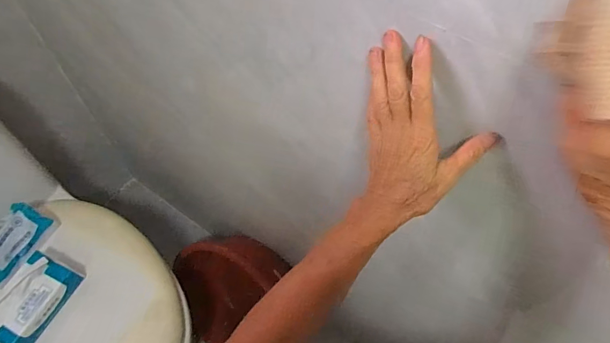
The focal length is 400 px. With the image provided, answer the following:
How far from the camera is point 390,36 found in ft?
1.134

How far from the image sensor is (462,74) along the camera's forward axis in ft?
1.100

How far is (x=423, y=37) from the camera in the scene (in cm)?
33.0

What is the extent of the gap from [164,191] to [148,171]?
3.44 inches

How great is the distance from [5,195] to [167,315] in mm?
618

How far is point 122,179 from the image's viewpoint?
4.394 feet

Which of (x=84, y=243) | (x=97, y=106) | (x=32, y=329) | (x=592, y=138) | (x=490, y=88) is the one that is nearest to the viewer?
(x=592, y=138)

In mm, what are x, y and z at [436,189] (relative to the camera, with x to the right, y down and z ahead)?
(114, 16, 348)

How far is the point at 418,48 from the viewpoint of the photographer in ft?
1.090

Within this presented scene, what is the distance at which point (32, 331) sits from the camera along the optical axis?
0.701 meters

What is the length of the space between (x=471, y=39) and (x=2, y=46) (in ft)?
3.152

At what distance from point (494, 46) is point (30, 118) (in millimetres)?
1096

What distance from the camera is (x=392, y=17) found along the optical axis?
338 millimetres

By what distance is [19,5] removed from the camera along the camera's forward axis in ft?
2.840

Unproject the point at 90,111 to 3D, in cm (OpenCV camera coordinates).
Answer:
(-61.7, -17.3, 117.4)

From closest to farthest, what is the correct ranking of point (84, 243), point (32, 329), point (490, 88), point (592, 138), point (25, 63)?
point (592, 138) < point (490, 88) < point (32, 329) < point (84, 243) < point (25, 63)

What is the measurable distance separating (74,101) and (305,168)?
33.12 inches

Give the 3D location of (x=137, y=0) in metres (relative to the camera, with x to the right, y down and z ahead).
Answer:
(-0.460, -0.469, 1.132)

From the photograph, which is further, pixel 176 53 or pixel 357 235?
pixel 176 53

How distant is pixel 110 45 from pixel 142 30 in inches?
4.05

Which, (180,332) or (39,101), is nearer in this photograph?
(180,332)

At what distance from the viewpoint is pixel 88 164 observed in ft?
4.047

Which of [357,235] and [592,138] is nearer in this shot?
[592,138]
